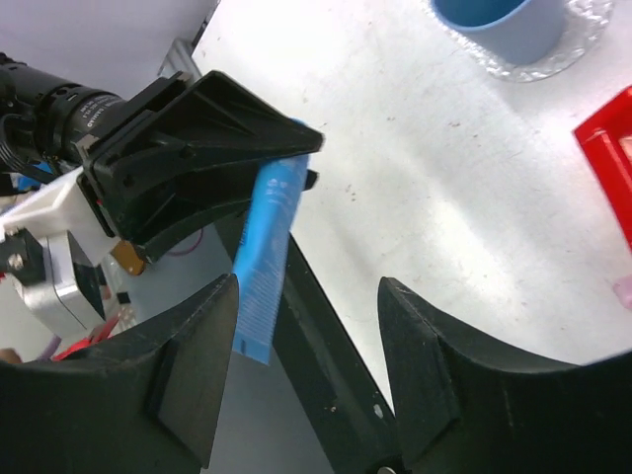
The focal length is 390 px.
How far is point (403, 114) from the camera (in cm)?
45.5
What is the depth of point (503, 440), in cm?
5.8
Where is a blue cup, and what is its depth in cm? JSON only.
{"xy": [518, 30], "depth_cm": 28.3}
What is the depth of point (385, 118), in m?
0.470
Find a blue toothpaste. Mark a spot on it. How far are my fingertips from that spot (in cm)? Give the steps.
Where the fingertips would meet: pixel (306, 284), depth ≈ 14.9 cm
Blue toothpaste: pixel (262, 254), depth ≈ 20.4 cm
Forward = object depth - fingertip depth = 20.4 - 14.9 = 5.5 cm
Right of the fingertips ≈ -2.4 cm
Down from the fingertips ≈ -0.9 cm
Total distance = √(forward² + right² + down²) = √(5.5² + (-2.4)² + (-0.9)²) = 6.1 cm
